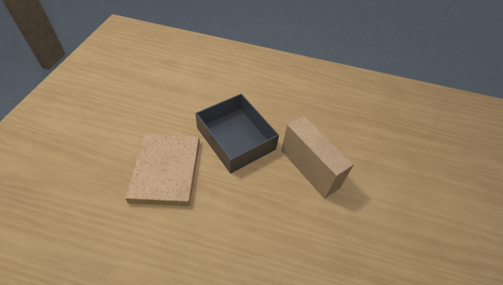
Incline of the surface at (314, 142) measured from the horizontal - 0 degrees
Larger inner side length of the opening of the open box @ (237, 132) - 13cm
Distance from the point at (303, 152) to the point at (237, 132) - 16cm
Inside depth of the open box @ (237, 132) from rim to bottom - 5cm
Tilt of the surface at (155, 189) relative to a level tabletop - 0 degrees
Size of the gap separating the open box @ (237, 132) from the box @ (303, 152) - 1cm
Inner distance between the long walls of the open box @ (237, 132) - 11cm
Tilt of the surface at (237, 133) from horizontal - 0 degrees
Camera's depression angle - 52 degrees
